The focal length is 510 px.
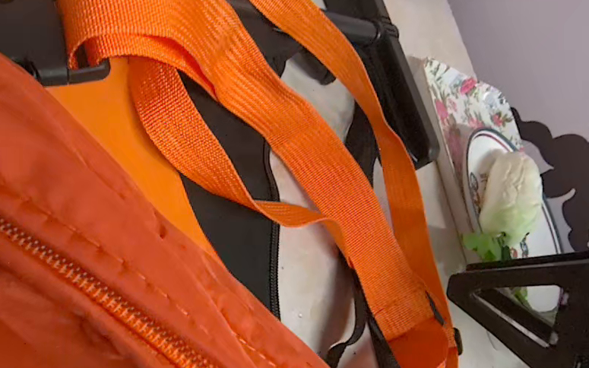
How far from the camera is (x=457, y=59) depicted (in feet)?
2.270

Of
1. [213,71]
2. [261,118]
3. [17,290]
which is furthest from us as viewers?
[261,118]

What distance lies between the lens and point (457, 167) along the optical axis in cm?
57.4

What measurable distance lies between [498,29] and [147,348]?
0.810 metres

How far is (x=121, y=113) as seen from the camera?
25.0 centimetres

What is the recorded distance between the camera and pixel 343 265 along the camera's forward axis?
0.360 metres

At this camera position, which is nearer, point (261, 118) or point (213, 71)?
point (213, 71)

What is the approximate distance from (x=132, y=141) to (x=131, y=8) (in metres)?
0.058

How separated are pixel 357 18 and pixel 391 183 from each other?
0.137 metres

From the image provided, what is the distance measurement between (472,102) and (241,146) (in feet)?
1.362

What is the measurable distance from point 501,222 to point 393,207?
0.592 ft

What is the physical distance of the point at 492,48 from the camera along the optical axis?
813mm

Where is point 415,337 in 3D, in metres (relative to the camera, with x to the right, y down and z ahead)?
(0.078, 0.097, 0.353)

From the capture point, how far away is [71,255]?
92 mm

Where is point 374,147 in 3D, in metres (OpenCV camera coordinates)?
(0.058, -0.025, 0.427)

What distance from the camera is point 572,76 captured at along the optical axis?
758mm

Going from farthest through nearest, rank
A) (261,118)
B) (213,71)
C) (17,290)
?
(261,118)
(213,71)
(17,290)

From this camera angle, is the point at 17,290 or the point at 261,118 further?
the point at 261,118

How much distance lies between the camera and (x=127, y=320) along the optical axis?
93 millimetres

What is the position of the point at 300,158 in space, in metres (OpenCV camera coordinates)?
(0.001, -0.015, 0.349)

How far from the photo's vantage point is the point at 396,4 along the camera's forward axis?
1.985ft

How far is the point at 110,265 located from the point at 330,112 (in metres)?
0.339
